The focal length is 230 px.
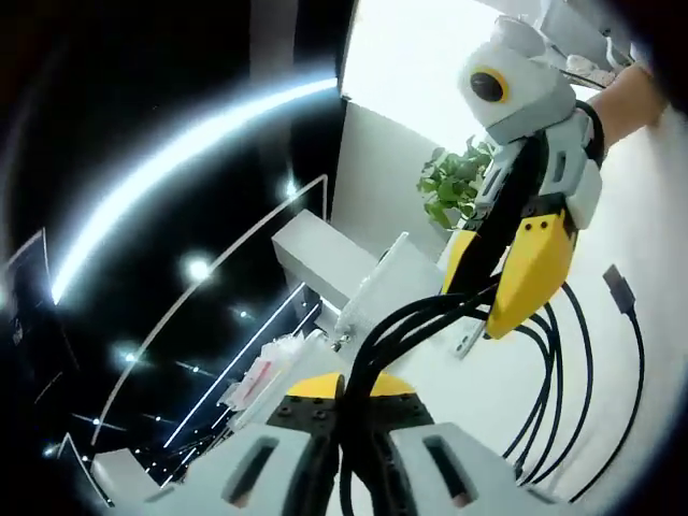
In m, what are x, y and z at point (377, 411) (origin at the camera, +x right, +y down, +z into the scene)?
(0.009, 0.054, 0.068)

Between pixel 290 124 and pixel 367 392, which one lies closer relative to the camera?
pixel 367 392

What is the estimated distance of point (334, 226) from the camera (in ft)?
16.16

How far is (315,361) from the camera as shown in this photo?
0.62 meters

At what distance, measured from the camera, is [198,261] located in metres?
2.45

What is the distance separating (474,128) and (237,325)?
500.6cm

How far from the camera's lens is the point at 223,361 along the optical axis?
419.4cm

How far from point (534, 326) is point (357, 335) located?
617mm

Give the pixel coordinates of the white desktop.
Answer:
(656, 216)

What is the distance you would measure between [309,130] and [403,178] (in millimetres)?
1437

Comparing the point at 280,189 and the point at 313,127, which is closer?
the point at 313,127

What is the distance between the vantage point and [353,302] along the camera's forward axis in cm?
68.3

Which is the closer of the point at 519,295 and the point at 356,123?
the point at 519,295

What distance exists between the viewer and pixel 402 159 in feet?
8.81

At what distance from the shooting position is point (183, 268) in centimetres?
225.9

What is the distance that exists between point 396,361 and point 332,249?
2.55 metres

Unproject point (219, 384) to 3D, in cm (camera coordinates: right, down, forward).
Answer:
(-328.4, 304.6, 432.0)

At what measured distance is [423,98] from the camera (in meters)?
1.90
